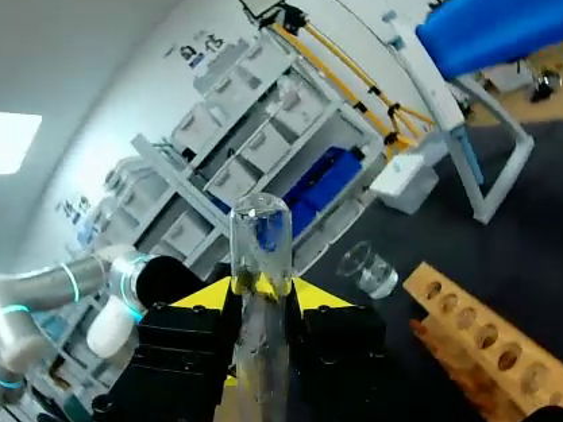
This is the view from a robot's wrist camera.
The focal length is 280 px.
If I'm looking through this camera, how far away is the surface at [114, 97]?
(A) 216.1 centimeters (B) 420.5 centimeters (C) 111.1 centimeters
A
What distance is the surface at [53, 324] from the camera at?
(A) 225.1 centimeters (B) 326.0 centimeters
A
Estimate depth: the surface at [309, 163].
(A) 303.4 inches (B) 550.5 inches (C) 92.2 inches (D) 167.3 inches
C
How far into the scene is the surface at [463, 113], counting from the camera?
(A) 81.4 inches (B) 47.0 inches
A
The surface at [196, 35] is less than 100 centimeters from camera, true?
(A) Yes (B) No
B
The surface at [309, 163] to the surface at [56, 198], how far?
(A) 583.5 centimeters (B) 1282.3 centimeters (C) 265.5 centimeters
C
